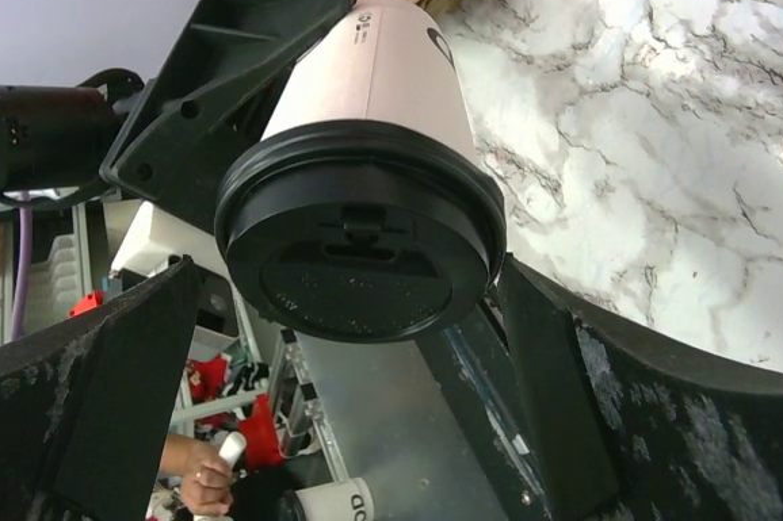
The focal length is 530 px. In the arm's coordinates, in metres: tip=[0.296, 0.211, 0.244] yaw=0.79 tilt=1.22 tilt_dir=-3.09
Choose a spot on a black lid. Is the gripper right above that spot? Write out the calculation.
Black lid: at (362, 230)
Going straight down, the gripper lands at: (368, 266)
Error right in the image ≈ 0.011 m
Error up in the image ≈ 0.013 m
Image right, in the arm's axes = (cos(yaw), sin(yaw)) = (cos(0.79), sin(0.79)) = (0.704, 0.710)
Image up, in the arm's axes = (-sin(yaw), cos(yaw)) = (-0.710, 0.704)
Move = error right × image right + error up × image up = 0.011 × (0.704, 0.710) + 0.013 × (-0.710, 0.704) = (-0.001, 0.017) m
Goal = tip + move = (0.296, 0.211) + (-0.001, 0.017) = (0.295, 0.228) m
Length of the move = √((-0.001)² + 0.017²) = 0.017 m
Lined up (within 0.02 m)? 0.017 < 0.02, so yes
